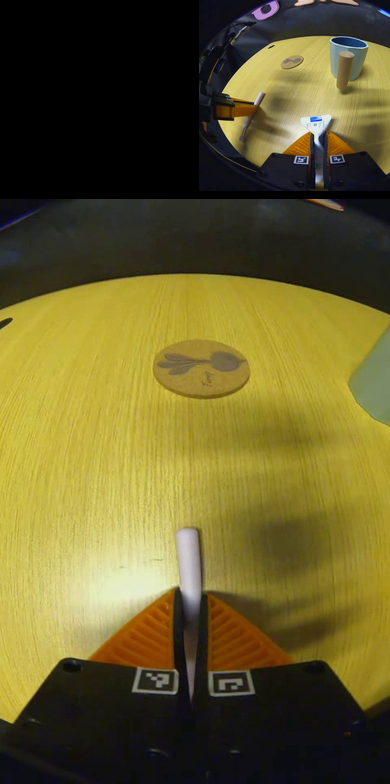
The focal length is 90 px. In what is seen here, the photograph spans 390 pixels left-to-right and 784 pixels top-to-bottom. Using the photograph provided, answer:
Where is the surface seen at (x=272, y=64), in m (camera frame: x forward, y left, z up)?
(0.327, 0.101, 0.145)

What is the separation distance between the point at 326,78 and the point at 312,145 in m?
0.167

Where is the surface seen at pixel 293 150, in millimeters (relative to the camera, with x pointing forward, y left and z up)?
(84, 7, -76)

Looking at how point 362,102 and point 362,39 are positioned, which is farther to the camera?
point 362,39

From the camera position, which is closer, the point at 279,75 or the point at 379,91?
the point at 379,91

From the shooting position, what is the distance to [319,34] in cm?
38.9

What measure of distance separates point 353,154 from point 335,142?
4.1cm

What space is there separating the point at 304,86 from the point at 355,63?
12.8 cm

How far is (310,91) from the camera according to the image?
188 millimetres

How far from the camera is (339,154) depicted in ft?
0.204

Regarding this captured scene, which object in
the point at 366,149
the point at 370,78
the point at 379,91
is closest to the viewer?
the point at 366,149

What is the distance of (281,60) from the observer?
0.315 metres

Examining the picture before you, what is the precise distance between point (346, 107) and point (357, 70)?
0.094m

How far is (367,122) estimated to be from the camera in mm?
105

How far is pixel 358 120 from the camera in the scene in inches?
4.56

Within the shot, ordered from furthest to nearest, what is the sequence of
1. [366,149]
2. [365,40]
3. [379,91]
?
1. [365,40]
2. [379,91]
3. [366,149]

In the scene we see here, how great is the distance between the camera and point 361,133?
10.0 cm

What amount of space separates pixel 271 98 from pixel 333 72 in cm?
17.1

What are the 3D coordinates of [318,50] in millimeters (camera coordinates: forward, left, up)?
(279, -79, 200)

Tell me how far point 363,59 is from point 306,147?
0.195m

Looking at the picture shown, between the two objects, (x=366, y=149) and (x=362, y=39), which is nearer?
(x=366, y=149)

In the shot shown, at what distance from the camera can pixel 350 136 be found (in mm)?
108

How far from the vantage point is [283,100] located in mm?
203
